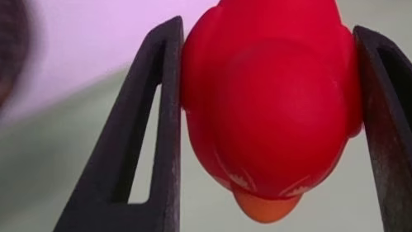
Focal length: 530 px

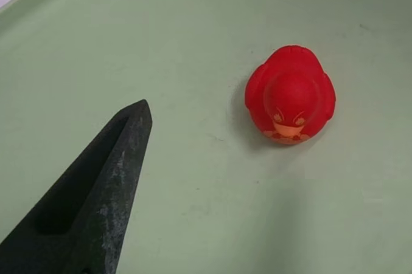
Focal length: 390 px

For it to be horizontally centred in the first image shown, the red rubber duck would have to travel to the left.
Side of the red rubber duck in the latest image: right.
